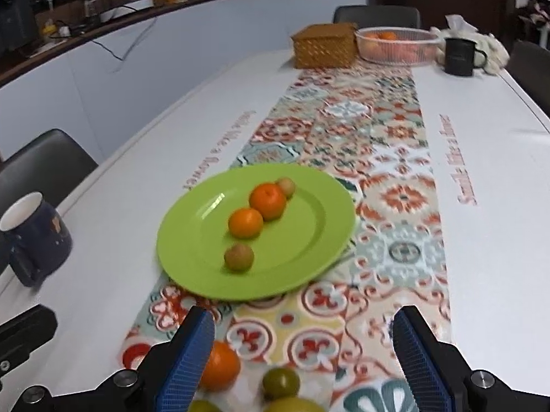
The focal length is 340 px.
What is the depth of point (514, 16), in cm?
156.2
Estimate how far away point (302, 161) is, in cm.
48.3
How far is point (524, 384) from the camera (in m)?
0.204
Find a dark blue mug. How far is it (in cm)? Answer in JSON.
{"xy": [36, 234], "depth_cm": 32.0}
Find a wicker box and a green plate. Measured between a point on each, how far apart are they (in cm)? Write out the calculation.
Wicker box: at (321, 45), depth ≈ 81.9 cm
Green plate: at (297, 247), depth ≈ 34.4 cm
Gap across the image ≈ 49.3 cm
Depth gap = 81.9 - 34.4 = 47.5 cm
Total distance = √(gap across the image² + depth gap²) = √(49.3² + 47.5²) = 68.5 cm
